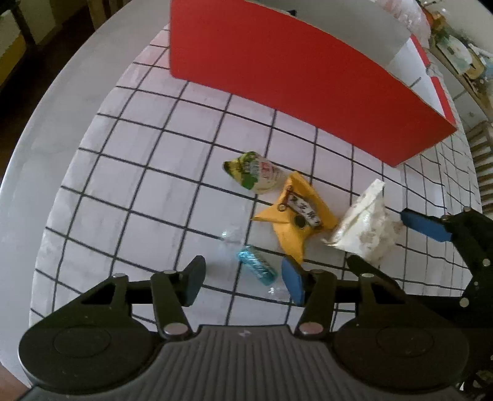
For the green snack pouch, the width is 3.7 cm.
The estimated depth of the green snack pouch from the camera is 18.0 cm.
